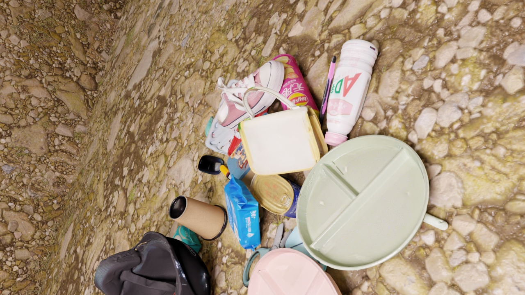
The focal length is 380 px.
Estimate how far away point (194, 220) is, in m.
0.88
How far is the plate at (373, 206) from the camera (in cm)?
60.3
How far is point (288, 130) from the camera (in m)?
0.71
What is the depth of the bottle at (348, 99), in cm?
70.5
